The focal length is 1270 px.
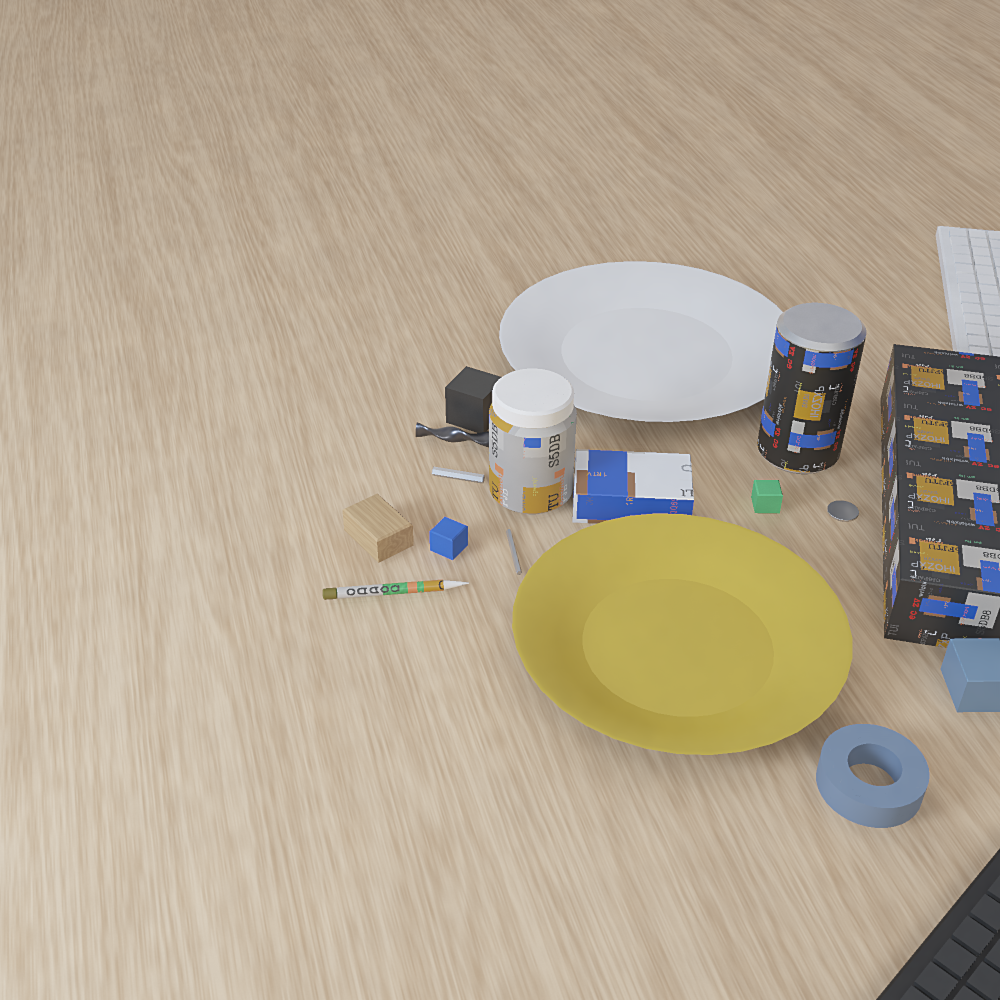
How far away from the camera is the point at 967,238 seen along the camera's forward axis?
128.1cm

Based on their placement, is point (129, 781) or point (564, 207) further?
point (564, 207)

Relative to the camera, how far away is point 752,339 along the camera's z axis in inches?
44.88

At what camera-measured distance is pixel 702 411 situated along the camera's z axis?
3.415 feet

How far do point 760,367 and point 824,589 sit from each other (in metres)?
0.292

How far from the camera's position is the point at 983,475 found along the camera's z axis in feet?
3.002

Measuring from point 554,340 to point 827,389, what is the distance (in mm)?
283

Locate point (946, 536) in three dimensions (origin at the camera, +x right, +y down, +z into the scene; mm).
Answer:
(304, 25, 863)

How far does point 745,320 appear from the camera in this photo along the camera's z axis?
1.161 metres

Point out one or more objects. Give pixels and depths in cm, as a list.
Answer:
- coin [843,511]: 96.7 cm

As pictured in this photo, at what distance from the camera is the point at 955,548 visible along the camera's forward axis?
2.800 feet

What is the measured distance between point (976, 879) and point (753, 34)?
4.509 feet

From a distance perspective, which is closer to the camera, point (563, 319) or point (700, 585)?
point (700, 585)

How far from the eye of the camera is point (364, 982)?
669 millimetres

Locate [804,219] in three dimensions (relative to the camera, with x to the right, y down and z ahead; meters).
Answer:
(0.322, -0.297, 1.342)

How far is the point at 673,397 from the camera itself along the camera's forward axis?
3.543 feet

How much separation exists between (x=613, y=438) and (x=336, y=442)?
22.7 centimetres

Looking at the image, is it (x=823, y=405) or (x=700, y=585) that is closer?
(x=700, y=585)
